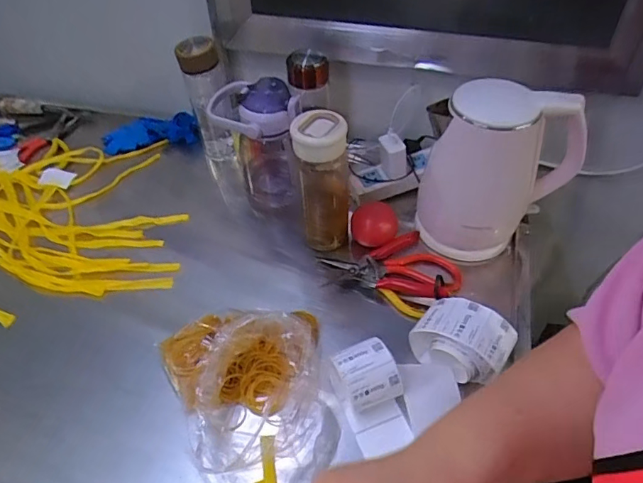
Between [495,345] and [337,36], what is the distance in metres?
0.552

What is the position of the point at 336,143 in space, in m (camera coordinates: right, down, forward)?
(0.019, -0.123, 0.605)

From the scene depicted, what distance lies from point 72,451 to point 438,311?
0.459 metres

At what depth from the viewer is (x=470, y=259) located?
720 millimetres

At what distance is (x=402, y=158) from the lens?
2.581 feet

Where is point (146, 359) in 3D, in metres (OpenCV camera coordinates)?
(-0.235, 0.158, 0.645)

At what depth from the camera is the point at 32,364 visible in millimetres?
631

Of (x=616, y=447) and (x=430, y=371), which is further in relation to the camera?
(x=430, y=371)

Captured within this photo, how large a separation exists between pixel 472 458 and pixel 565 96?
1.597 ft

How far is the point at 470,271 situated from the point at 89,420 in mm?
552

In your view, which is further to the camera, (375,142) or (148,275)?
(375,142)

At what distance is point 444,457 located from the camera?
0.287 metres

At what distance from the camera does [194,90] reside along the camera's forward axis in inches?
34.47

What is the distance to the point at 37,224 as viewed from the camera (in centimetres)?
80.8

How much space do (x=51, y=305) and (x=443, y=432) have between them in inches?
23.86

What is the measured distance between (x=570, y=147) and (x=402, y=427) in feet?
1.398

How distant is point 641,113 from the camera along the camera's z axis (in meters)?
0.730

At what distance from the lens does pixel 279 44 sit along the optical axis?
2.698ft

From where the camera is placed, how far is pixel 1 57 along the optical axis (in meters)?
1.155

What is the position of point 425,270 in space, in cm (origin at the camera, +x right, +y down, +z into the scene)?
(15.5, 4.3, 71.7)

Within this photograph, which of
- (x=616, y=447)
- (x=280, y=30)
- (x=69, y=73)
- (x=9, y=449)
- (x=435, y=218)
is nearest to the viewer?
(x=616, y=447)

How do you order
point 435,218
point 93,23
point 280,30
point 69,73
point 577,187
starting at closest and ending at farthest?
point 435,218, point 280,30, point 577,187, point 93,23, point 69,73

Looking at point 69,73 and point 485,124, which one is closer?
point 485,124
